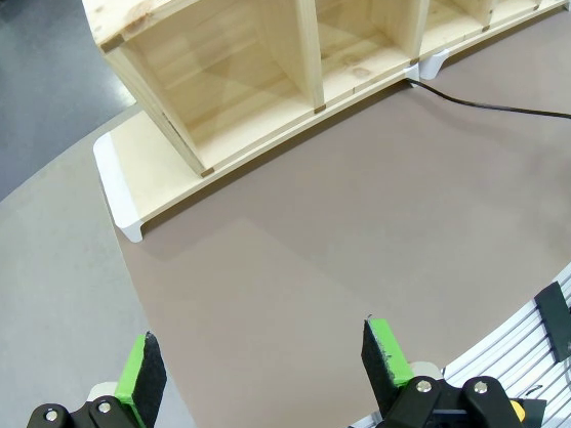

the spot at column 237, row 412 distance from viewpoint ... 0.469 metres
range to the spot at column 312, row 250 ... 0.534 metres
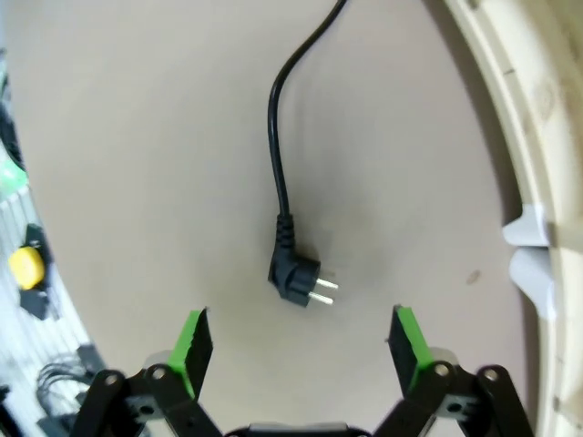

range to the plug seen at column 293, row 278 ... 0.231 metres
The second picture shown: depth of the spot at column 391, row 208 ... 0.252 metres
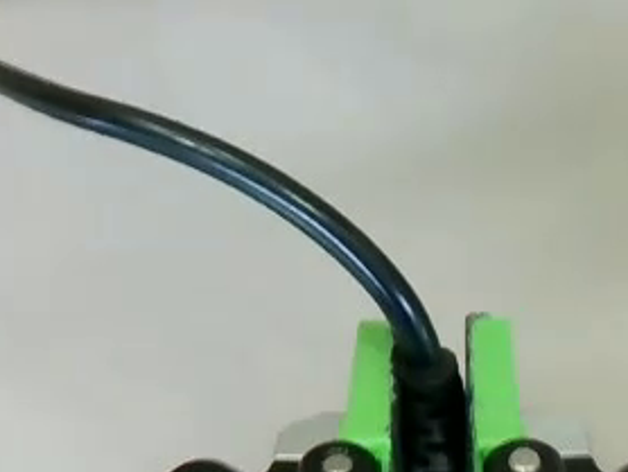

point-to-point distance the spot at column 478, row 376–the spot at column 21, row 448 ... 0.309 metres
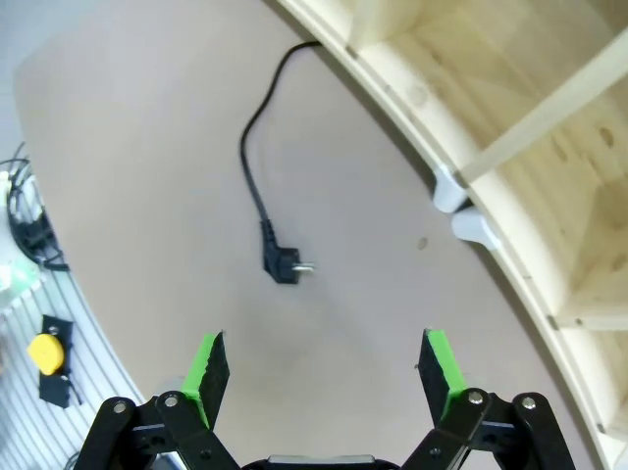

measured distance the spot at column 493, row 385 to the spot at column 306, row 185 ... 0.326 metres
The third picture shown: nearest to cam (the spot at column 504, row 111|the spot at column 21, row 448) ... The spot at column 504, row 111
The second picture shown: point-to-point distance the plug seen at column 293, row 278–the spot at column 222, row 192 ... 0.086 metres
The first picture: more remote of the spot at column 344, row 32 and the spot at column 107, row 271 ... The spot at column 107, row 271
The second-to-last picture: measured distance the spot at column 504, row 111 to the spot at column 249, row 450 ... 0.177 metres
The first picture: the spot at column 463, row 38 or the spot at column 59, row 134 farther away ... The spot at column 59, row 134
